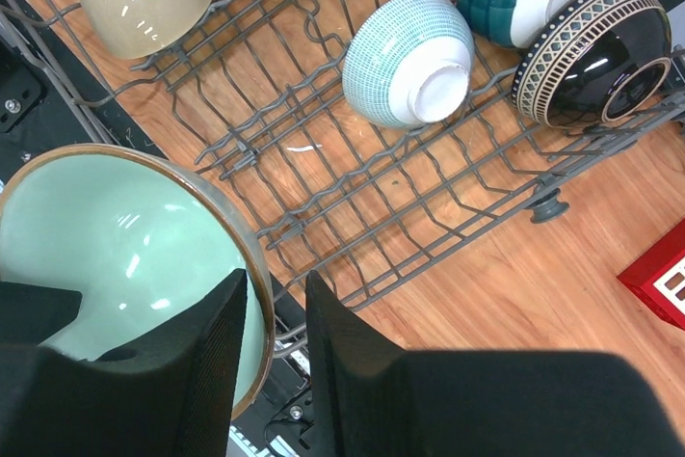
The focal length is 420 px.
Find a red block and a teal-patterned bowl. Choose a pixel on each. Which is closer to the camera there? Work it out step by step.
Red block: pixel (662, 278), depth ≈ 37.1 cm
Teal-patterned bowl: pixel (409, 57), depth ≈ 30.0 cm
Comparison: 30.0 < 37.1
Closer: teal-patterned bowl
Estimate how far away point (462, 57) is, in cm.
31.0
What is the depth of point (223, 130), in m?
0.413
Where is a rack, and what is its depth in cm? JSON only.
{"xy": [381, 197], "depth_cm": 40.7}
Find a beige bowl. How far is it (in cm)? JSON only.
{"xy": [140, 22], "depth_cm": 32.5}
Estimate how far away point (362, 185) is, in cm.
39.8
